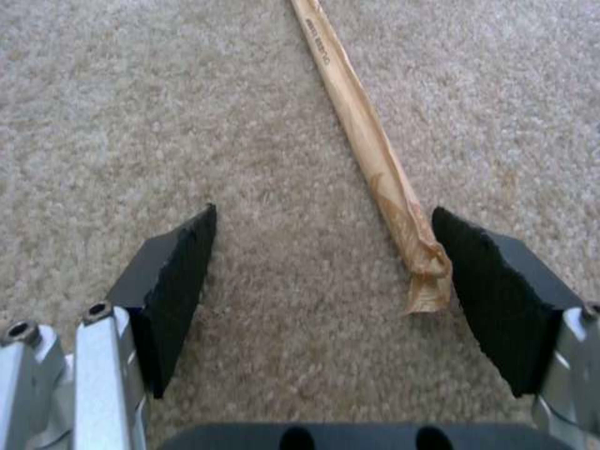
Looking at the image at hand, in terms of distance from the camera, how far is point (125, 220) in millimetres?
125

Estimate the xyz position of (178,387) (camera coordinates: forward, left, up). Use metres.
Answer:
(0.098, 0.039, -0.040)

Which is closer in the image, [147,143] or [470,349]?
[470,349]

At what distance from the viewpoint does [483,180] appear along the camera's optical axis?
5.58 inches

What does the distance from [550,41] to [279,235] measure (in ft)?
0.70

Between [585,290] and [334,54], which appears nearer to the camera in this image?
[585,290]

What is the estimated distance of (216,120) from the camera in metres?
0.15

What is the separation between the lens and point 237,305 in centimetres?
11.1

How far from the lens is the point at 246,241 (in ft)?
0.40

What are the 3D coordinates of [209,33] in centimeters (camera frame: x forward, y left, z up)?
(18.8, 5.6, 8.8)

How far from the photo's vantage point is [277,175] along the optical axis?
0.457ft

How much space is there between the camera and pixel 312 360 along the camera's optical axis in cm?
10.3

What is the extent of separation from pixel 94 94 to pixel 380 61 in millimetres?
159

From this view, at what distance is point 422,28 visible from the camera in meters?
0.20

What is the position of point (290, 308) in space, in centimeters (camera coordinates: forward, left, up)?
(11.1, 0.3, -2.3)

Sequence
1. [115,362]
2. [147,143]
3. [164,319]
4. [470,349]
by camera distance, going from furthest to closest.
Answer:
[147,143] → [470,349] → [164,319] → [115,362]

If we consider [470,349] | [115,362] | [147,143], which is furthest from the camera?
[147,143]

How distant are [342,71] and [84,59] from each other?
0.14 m

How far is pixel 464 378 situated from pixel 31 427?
0.387 ft

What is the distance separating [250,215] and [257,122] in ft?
0.14

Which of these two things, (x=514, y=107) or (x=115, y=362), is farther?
(x=514, y=107)

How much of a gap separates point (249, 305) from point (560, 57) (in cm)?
22.4

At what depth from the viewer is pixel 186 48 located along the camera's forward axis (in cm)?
18.0
